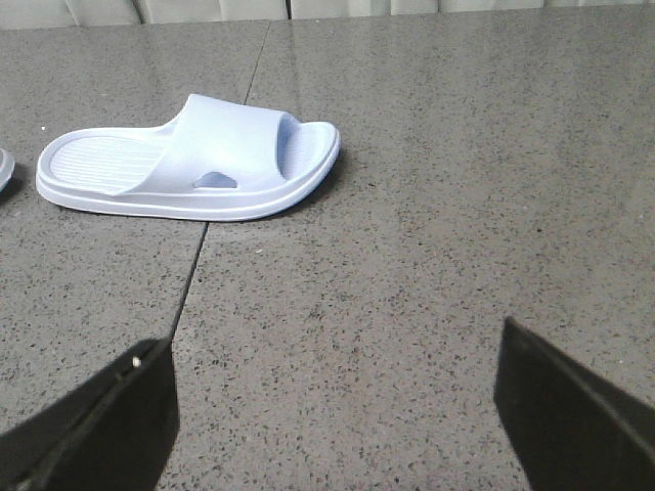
Verify: width of the slipper near x=226, y=161 > 4 centimetres?
Answer: Yes
